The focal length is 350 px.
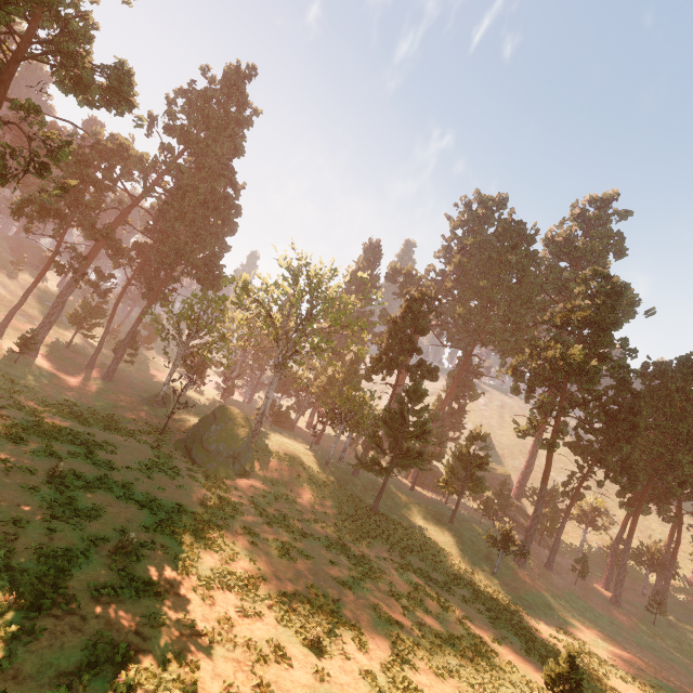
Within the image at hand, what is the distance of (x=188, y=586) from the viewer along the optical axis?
1455 centimetres

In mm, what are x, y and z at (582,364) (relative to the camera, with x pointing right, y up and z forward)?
(24511, -1859, 36062)

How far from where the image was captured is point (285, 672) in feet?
41.5

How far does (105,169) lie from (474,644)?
55.2 metres

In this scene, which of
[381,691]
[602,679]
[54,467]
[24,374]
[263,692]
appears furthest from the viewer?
[24,374]

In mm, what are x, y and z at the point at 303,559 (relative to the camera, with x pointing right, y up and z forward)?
(-2719, -13529, 22031)

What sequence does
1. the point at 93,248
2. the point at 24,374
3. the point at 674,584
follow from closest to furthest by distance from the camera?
1. the point at 24,374
2. the point at 93,248
3. the point at 674,584

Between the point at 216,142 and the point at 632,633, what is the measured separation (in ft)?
226

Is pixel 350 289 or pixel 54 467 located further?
pixel 350 289

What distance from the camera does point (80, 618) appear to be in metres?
10.8

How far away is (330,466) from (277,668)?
27892mm

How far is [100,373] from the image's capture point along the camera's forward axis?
4222 centimetres

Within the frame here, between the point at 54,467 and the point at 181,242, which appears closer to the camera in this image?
the point at 54,467

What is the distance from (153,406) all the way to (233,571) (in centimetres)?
2683

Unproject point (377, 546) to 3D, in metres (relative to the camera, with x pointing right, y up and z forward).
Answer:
(2.62, -16.96, 29.42)

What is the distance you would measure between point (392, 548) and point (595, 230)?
6833cm

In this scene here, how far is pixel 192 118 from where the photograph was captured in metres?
41.1

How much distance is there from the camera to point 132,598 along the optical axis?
1255cm

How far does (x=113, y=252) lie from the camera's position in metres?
42.3

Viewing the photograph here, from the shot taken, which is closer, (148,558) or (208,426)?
(148,558)

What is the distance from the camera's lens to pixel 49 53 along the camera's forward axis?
21.8 metres

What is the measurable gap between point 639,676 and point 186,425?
42.3 metres

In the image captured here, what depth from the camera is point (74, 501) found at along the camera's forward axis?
53.6 feet
